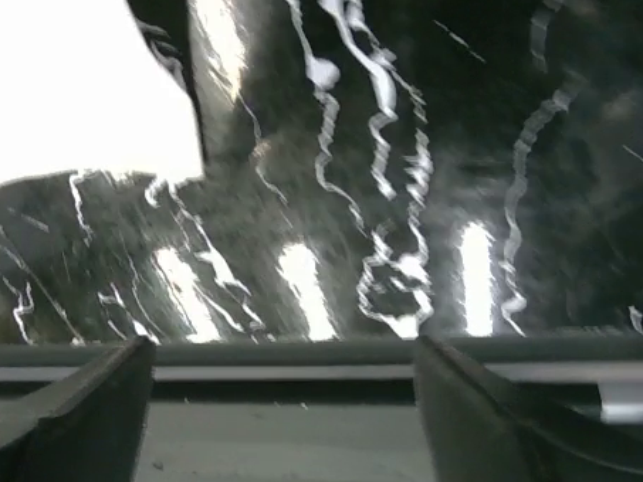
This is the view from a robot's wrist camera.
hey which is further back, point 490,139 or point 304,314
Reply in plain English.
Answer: Point 304,314 is deeper.
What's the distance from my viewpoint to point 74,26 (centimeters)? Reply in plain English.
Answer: I'd estimate 13.9 centimetres.
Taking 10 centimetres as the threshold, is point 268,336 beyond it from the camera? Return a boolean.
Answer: True
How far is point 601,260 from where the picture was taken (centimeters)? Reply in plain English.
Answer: 16.7 centimetres from the camera.
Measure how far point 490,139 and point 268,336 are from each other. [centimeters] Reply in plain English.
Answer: I'd say 11.1 centimetres.
